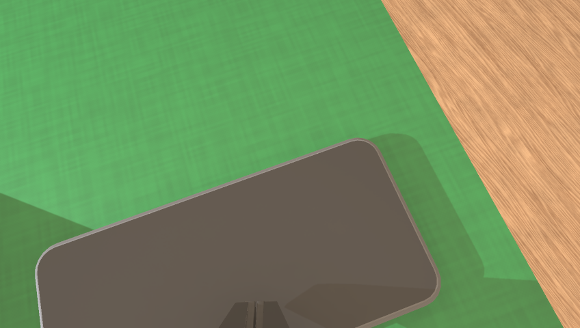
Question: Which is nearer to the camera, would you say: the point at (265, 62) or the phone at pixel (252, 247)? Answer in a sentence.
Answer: The phone at pixel (252, 247) is nearer the lens.

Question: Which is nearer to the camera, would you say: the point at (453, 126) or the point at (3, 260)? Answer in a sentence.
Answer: The point at (3, 260) is nearer the lens.

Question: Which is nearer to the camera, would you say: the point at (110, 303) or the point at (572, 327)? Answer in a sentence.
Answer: The point at (110, 303) is nearer the lens.

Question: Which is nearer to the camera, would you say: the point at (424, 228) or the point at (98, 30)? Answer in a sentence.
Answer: The point at (424, 228) is nearer the lens.

